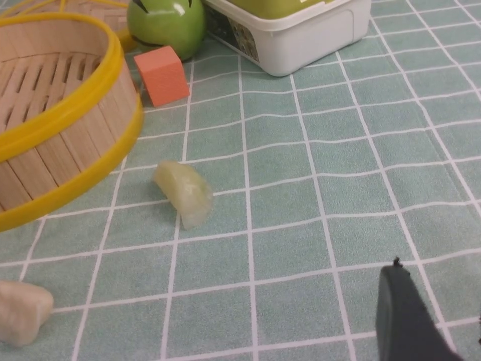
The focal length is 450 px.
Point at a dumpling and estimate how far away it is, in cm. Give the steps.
Position in the image: (184, 192)
Opposite edges: (167, 161), (205, 220)
Size in pixels = √((205 - 167)² + (220 - 161)²) = 70 px
True size ≈ 5.0 cm
Distance = focal length × true size / size in pixels = 450 × 5.0 / 70 = 32.1 cm
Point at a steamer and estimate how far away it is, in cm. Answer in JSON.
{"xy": [37, 120], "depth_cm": 29.7}
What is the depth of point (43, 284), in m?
0.285
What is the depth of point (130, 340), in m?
0.250
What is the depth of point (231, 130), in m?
0.377
